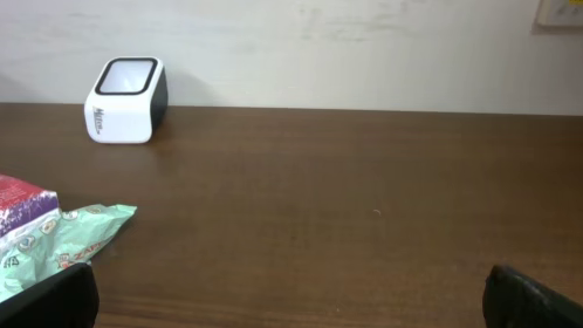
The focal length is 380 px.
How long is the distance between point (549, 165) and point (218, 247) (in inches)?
16.60

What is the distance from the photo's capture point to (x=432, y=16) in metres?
0.548

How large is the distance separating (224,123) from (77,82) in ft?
0.900

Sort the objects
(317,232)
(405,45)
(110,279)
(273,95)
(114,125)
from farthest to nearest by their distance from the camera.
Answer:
(273,95)
(405,45)
(114,125)
(317,232)
(110,279)

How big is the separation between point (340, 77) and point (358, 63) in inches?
1.43

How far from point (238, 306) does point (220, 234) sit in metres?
0.085

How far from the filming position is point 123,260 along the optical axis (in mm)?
339

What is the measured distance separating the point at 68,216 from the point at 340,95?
1.397 feet

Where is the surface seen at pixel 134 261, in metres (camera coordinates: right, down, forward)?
(-0.140, 0.086, 0.337)

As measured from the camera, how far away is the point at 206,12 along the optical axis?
56.0 cm

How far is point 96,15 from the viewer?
0.570 meters

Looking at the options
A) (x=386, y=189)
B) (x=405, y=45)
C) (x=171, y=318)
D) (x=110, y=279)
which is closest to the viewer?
(x=171, y=318)

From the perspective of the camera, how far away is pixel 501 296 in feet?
0.291

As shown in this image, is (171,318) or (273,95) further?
(273,95)

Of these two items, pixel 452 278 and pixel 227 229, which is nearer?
pixel 452 278

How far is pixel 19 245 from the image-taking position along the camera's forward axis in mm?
302

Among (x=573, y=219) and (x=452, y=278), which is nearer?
(x=452, y=278)

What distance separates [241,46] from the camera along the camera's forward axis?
23.01 inches

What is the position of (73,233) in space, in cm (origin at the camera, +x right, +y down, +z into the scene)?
(-19.0, 6.1, 32.9)

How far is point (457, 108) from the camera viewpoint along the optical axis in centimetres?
62.0

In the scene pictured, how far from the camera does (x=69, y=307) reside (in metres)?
0.085

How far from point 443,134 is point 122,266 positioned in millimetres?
450

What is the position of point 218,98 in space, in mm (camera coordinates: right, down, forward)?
(-123, -110, 633)
